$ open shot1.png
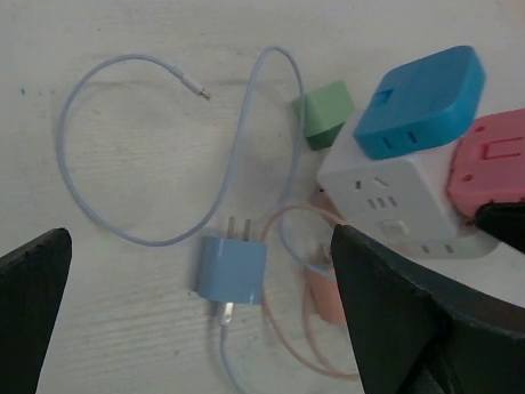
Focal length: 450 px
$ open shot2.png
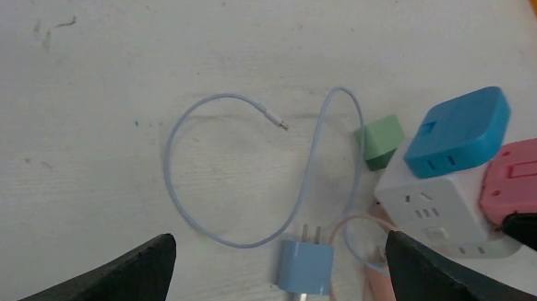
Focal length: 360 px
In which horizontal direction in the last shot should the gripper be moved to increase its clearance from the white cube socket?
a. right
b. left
b
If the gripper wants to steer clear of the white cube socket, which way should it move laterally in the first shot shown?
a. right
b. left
b
